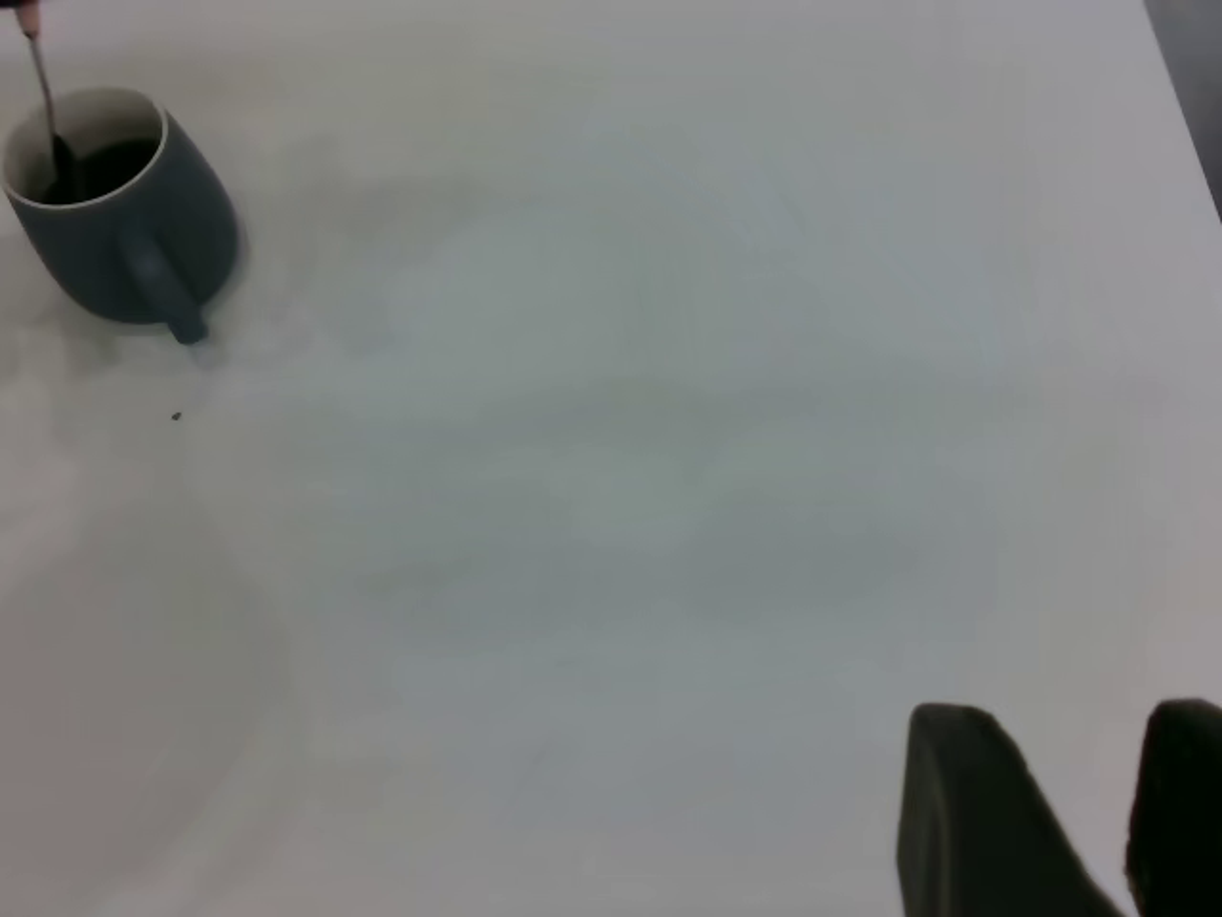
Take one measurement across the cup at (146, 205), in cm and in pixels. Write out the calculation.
Actual size ≈ 8.9 cm
Endpoints: (49, 271), (206, 166)
Size in pixels = √((206 - 49)² + (271 - 166)²) = 189 px
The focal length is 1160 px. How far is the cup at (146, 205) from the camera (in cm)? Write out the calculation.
Distance = focal length × actual size / size in pixels = 1160 × 8.9 / 189 = 54.6 cm
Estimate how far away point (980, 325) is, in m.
0.577
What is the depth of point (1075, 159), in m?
0.629
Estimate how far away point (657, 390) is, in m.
0.566
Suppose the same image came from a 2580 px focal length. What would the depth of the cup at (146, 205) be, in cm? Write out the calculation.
Distance = focal length × actual size / size in pixels = 2580 × 8.9 / 189 = 121.5 cm
